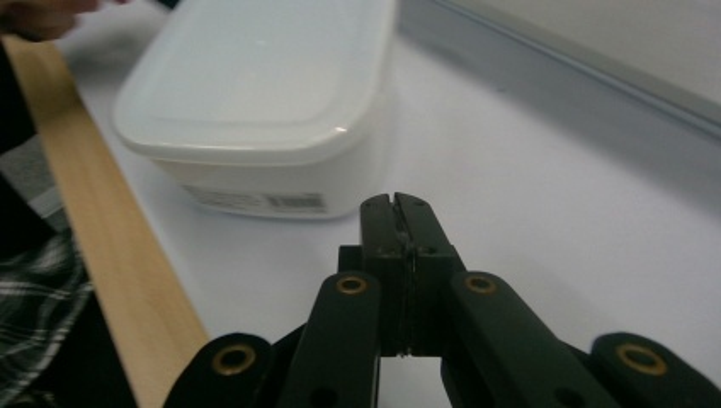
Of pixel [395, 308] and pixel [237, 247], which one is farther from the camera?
Pixel [237, 247].
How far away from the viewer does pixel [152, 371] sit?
17.3 cm.
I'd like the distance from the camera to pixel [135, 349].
18.1 cm.
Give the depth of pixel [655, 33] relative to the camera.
19.8 cm.
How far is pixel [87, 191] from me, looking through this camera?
24.5 cm.
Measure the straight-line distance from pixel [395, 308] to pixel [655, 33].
22.5 cm.
